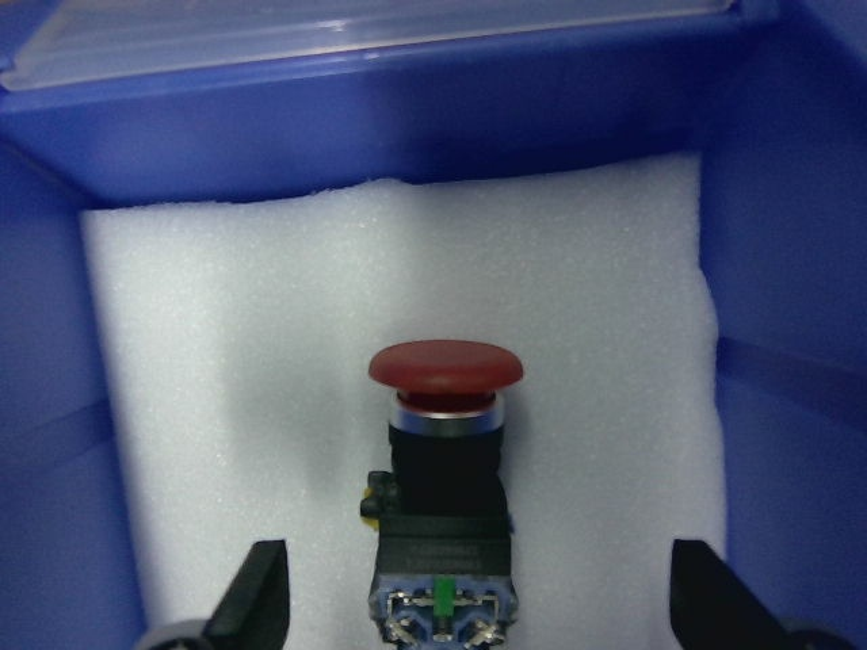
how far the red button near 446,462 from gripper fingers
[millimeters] The gap is 27mm.
